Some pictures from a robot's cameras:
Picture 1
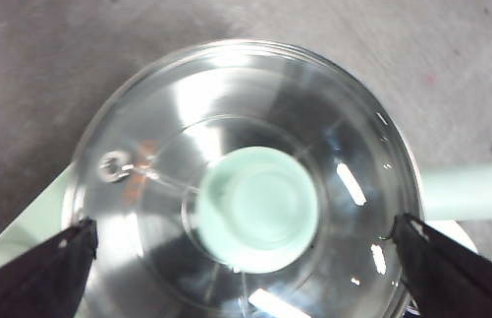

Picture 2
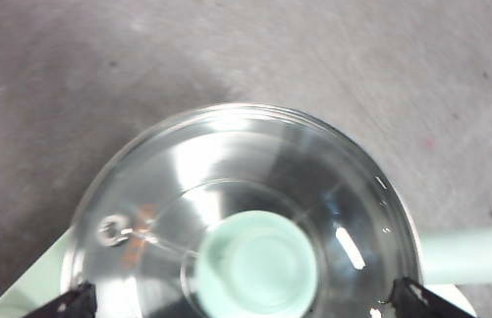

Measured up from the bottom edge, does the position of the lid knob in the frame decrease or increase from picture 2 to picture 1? increase
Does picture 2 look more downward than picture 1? no
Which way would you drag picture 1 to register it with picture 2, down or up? down
